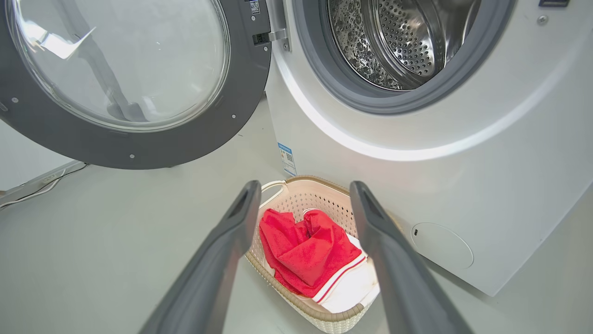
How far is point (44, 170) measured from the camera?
758mm

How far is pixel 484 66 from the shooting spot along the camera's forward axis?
0.820 ft

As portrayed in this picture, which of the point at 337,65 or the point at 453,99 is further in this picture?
the point at 337,65

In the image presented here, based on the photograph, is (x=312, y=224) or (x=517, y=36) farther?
(x=312, y=224)

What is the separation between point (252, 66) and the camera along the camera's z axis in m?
0.433

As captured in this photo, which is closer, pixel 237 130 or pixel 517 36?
pixel 517 36

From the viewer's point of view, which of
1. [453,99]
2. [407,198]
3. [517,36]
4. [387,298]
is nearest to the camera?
[387,298]

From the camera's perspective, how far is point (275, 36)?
17.06 inches

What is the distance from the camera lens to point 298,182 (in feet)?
1.715

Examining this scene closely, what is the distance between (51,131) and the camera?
33.1 cm

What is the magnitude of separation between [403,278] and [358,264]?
0.417 meters

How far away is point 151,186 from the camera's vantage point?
79.3 cm

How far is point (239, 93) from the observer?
44.5 cm

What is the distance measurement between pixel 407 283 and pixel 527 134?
295 mm

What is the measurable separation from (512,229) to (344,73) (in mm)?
366

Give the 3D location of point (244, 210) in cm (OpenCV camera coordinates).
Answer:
(-2.1, 1.0, 9.3)

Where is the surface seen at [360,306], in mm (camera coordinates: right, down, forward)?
(91, 171, 314)

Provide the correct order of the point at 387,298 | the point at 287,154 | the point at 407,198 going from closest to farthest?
the point at 387,298, the point at 407,198, the point at 287,154

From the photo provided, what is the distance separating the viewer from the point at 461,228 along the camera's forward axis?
360 mm

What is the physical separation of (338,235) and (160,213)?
0.566 meters

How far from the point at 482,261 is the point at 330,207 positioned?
0.290m

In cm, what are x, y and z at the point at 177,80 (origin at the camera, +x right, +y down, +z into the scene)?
(-20.0, -17.8, 37.9)

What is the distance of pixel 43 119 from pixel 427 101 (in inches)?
22.20
